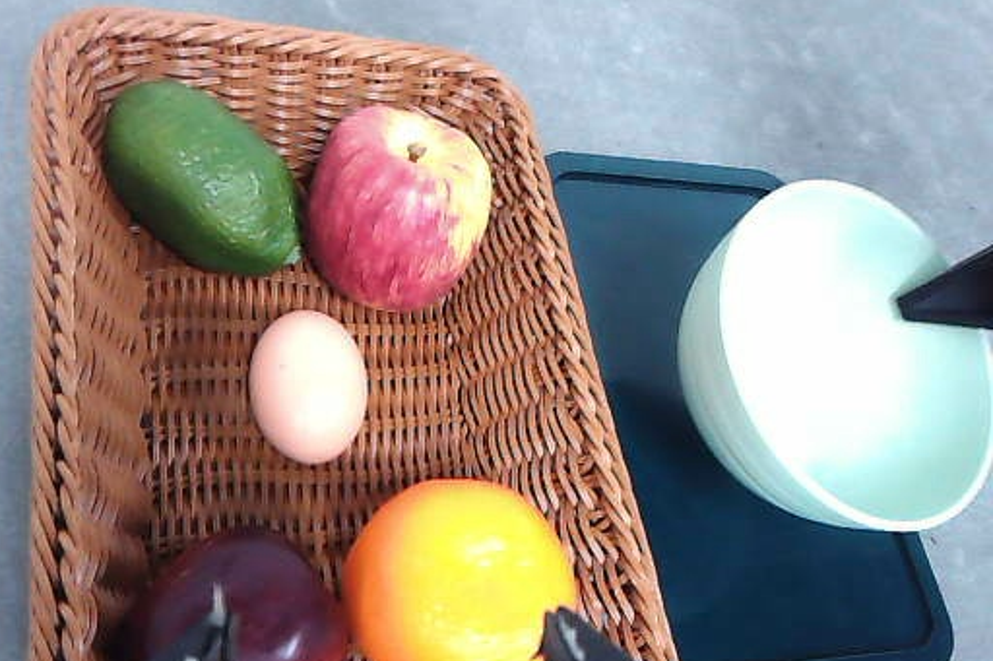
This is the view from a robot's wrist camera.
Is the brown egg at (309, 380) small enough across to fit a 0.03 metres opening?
Nope
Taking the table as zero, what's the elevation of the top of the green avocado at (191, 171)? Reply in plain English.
The top of the green avocado at (191, 171) is 0.07 metres above the table.
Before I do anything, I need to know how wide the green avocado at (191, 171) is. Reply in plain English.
The green avocado at (191, 171) has a width of 0.05 metres.
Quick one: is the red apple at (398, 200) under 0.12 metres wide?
Yep
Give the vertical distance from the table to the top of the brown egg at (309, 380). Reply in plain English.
The top of the brown egg at (309, 380) is 0.05 metres above the table.
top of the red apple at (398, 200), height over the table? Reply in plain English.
Measured up from the table, the highest point of the red apple at (398, 200) is at 0.08 metres.
